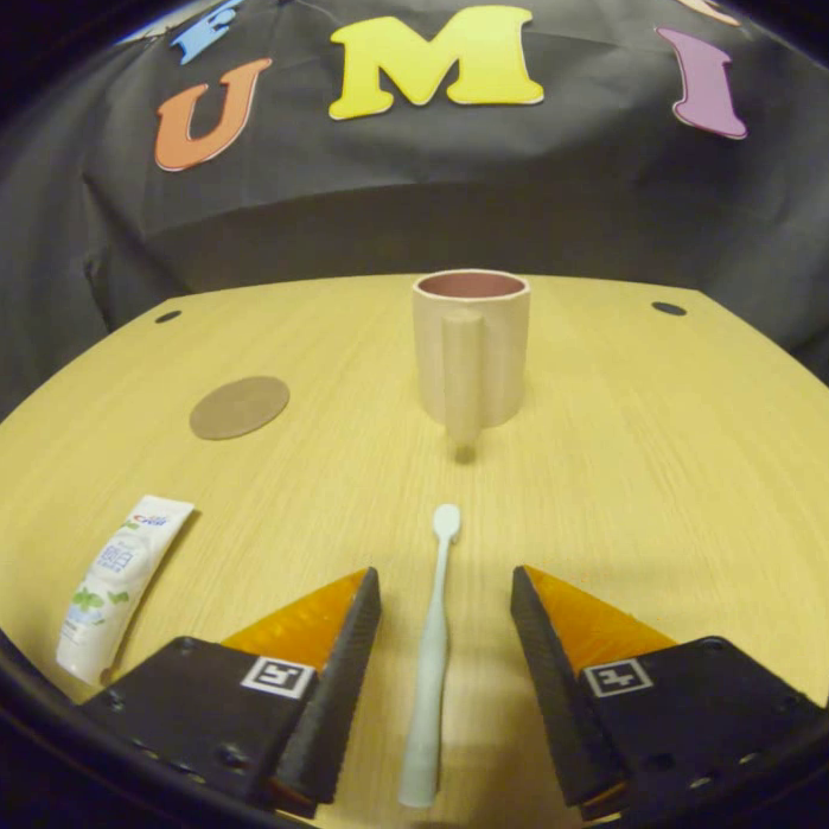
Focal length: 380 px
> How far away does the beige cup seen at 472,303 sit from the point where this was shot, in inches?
8.0 in.
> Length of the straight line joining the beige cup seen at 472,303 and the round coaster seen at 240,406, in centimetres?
21.6 cm.
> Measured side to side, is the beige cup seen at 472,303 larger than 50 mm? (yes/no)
Yes.
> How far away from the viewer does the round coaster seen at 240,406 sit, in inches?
11.2 in.
